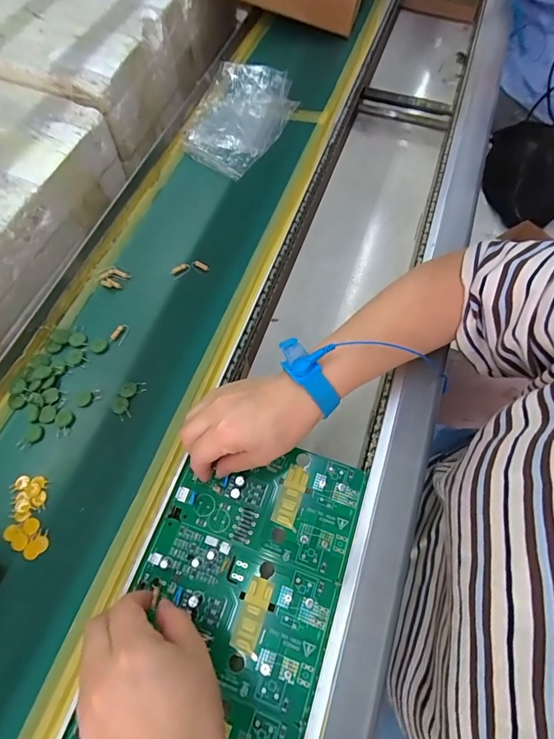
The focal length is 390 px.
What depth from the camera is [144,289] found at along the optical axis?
1.460 ft

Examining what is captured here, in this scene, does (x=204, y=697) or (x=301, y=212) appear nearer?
(x=204, y=697)

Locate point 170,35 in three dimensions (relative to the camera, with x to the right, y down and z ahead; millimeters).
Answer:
(-158, -497, 588)

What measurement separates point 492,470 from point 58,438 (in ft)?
1.205

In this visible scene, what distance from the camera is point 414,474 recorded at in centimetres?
36.4

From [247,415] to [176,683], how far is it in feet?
0.551

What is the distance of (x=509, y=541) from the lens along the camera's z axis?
22.9 cm

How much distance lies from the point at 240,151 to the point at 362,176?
0.258 meters

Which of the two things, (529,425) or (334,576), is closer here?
(529,425)

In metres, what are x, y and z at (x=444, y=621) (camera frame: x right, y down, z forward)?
(0.114, 0.171, 0.268)

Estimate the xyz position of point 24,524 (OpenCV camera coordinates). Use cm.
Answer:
(-21.7, 13.3, 33.9)

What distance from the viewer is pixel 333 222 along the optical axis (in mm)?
659

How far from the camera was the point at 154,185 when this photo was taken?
0.513 metres

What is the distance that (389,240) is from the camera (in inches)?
25.16

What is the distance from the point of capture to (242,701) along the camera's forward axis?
29.6 cm

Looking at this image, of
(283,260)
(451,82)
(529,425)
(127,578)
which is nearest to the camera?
(529,425)

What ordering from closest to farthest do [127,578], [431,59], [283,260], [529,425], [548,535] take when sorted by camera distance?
[548,535] → [529,425] → [127,578] → [283,260] → [431,59]

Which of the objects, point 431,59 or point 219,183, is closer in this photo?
point 219,183

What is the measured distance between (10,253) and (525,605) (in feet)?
1.769

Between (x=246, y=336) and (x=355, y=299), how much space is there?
0.686ft

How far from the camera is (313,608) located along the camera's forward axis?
32.2 cm

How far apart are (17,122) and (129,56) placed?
17.7 cm

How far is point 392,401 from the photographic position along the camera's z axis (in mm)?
391
